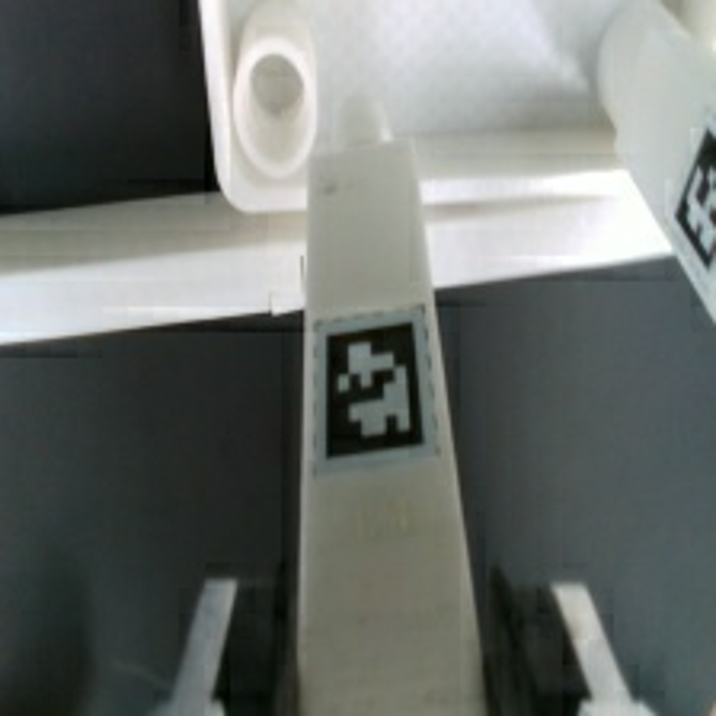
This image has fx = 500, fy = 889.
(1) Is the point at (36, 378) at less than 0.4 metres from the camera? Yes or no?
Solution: yes
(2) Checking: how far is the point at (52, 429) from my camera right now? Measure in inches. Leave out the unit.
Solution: 11.2
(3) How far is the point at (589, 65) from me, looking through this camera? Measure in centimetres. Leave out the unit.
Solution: 23.7
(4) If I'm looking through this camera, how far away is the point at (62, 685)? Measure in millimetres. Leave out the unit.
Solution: 366
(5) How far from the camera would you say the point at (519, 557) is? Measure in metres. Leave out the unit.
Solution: 0.363
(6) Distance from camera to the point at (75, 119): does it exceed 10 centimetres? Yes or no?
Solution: yes
